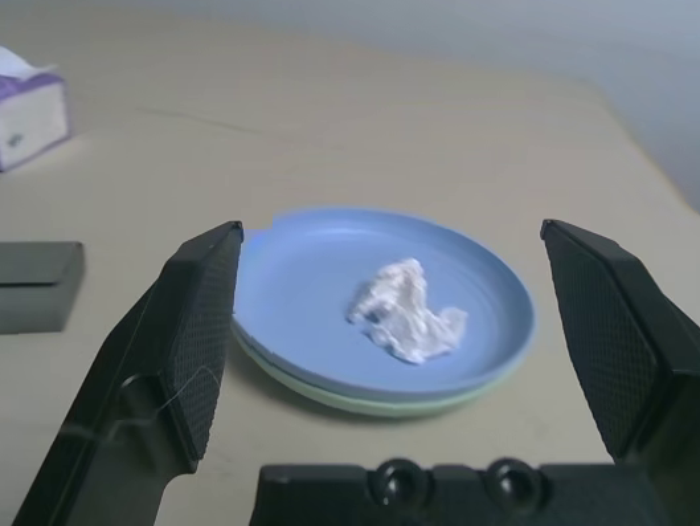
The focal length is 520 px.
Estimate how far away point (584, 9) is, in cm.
107.6
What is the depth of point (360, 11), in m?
1.154
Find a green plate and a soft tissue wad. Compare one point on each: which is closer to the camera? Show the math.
Green plate: at (372, 408), depth ≈ 26.7 cm
Soft tissue wad: at (405, 310), depth ≈ 32.7 cm
Compare the depths: 26.7 < 32.7
Closer to the camera: green plate
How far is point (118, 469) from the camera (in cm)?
7.3
